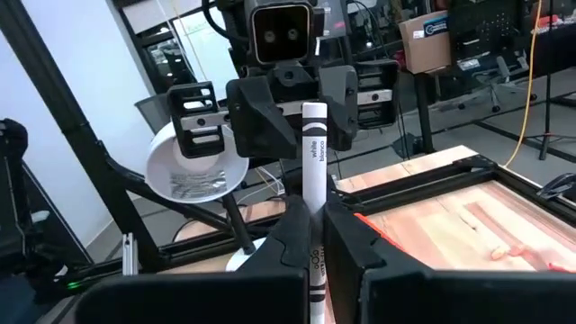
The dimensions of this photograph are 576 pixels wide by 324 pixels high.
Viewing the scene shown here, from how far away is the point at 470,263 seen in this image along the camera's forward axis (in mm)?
417

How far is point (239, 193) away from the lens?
296.7 centimetres

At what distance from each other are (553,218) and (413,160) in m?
0.32

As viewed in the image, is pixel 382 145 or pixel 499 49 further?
pixel 382 145

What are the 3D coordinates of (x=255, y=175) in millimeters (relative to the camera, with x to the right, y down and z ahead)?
(-422, 157, 3201)

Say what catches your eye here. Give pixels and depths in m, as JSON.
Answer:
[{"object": "white crayon", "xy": [313, 153], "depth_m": 0.101}]

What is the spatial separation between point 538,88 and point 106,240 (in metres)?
4.41

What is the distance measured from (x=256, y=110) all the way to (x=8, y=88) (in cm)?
275.4

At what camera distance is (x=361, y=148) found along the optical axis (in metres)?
3.13

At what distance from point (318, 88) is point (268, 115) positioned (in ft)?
0.21

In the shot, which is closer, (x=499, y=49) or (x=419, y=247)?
(x=419, y=247)

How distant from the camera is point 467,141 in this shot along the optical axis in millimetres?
2605

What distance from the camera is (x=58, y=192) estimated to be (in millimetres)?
2277

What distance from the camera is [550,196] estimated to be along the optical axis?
0.46 m

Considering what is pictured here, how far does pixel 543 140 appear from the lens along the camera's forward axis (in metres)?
2.20

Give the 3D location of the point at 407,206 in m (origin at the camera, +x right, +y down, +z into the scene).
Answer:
(0.227, 0.090, 0.583)

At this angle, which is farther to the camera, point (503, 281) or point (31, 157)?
point (31, 157)

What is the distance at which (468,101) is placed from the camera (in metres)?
3.45
